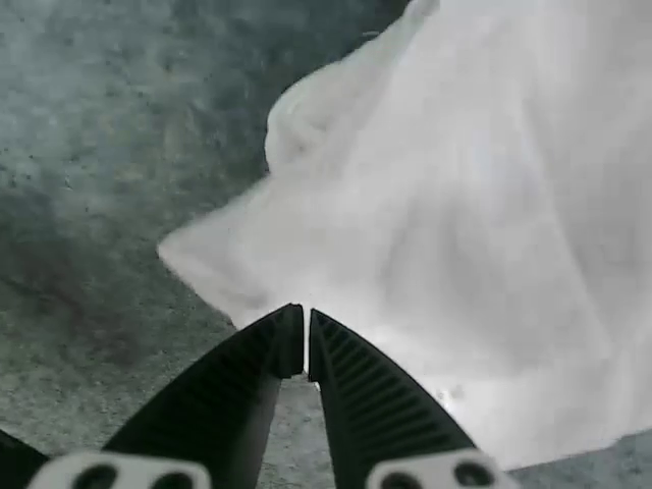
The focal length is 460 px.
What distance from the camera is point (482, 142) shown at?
0.136 meters

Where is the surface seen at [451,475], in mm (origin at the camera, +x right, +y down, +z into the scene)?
(18, 36, 72)

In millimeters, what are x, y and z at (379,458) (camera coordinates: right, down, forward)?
(7, 37, 80)

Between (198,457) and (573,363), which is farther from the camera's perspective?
(573,363)

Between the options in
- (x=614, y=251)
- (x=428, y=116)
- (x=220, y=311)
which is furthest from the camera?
(x=220, y=311)

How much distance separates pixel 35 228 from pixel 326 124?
114 mm

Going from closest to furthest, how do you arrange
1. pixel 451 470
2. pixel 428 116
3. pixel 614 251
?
pixel 451 470 < pixel 428 116 < pixel 614 251

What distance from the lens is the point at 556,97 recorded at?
13.7 centimetres

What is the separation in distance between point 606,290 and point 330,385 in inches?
4.61

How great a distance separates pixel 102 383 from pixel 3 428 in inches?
2.54

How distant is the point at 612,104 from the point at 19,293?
22.1cm

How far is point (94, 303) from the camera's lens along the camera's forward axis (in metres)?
0.184

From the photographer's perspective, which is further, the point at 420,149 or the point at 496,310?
the point at 496,310

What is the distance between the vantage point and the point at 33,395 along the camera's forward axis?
211 mm

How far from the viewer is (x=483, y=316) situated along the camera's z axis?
0.545ft

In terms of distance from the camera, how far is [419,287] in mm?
162

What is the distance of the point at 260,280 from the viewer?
0.160 metres

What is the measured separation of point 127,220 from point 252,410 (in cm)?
10.1

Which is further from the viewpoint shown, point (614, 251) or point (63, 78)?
point (614, 251)

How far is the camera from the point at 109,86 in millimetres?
140

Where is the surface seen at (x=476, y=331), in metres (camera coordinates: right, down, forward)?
(0.051, 0.032, 0.170)

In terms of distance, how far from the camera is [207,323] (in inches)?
7.38

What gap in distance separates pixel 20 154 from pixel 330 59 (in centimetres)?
10.7
